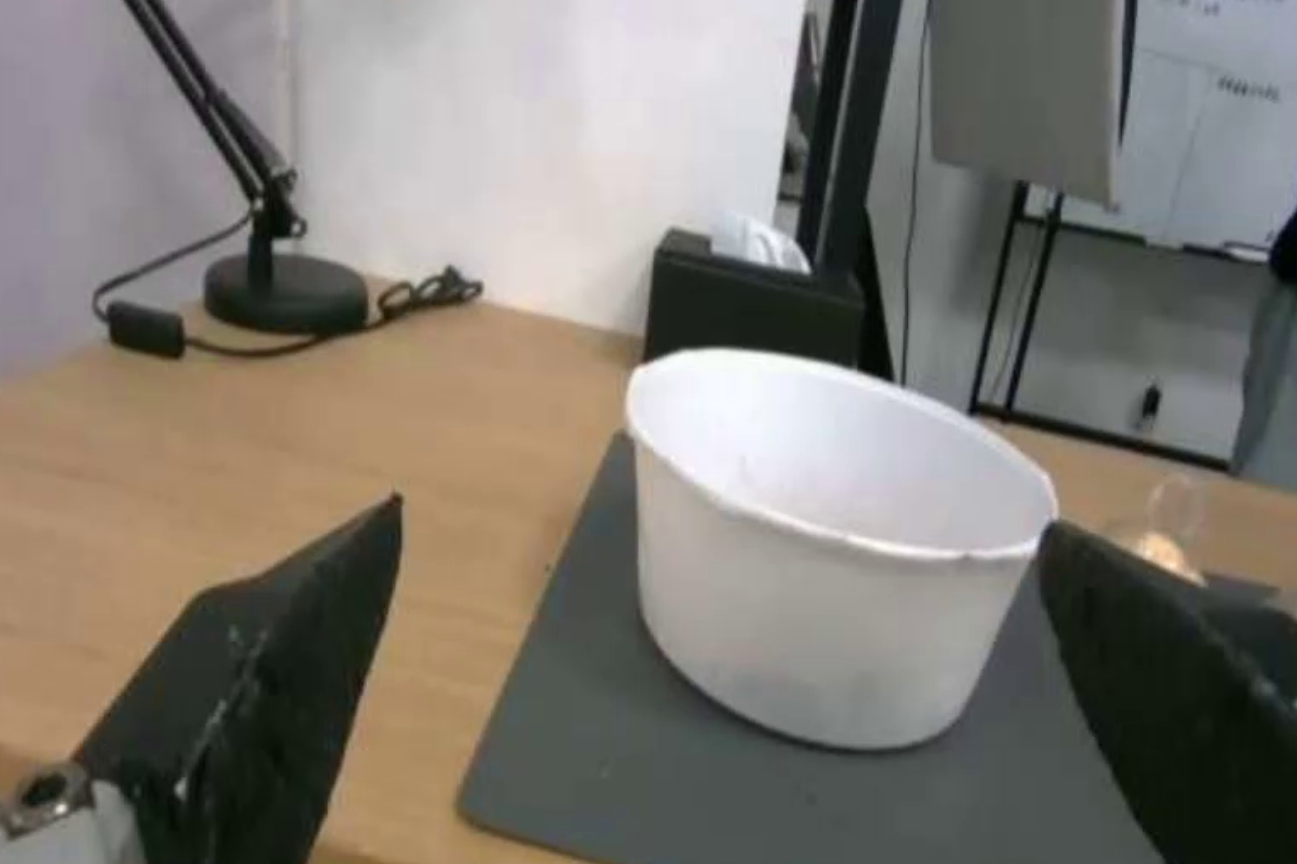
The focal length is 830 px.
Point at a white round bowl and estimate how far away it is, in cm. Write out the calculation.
Pixel: (808, 617)
Endpoints: (637, 463), (997, 632)
Size in pixels = √((997 − 637)² + (632 − 463)²) = 398 px
Physical size ≈ 17.8 cm
Distance = focal length × physical size / size in pixels = 830 × 17.8 / 398 = 37.1 cm
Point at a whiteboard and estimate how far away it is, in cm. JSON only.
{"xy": [1240, 9], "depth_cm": 246.8}
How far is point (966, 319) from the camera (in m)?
2.97
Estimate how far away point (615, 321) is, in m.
0.92
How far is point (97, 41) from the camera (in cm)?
87.8
